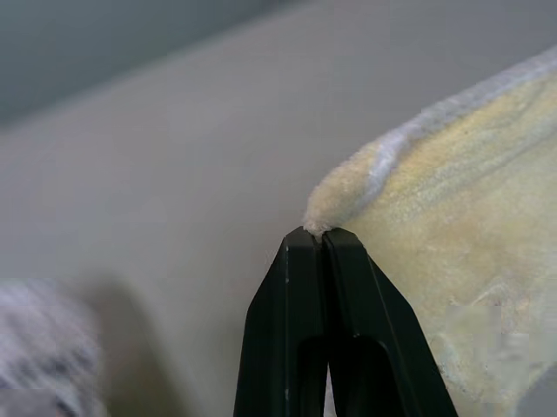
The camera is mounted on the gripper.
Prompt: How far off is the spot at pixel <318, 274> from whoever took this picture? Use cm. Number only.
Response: 7.2

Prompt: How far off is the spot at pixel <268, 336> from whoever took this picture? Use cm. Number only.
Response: 6.1

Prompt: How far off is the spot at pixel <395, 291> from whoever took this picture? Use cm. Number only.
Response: 7.0

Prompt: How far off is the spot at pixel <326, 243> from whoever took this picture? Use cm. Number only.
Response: 8.1

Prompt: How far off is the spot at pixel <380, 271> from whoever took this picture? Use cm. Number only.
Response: 7.3

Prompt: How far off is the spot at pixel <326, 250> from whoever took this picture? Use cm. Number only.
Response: 8.0

